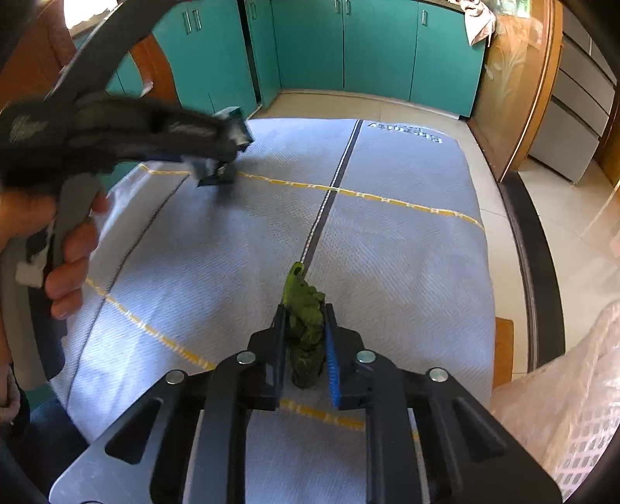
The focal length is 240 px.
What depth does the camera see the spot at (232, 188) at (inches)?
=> about 8.7 in
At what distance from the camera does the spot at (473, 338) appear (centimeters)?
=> about 12.0 cm
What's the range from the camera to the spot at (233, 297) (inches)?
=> about 6.2 in
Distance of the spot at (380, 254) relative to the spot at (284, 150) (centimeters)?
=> about 16.1 cm
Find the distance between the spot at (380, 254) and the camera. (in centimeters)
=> about 16.4 cm
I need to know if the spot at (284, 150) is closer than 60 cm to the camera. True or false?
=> true
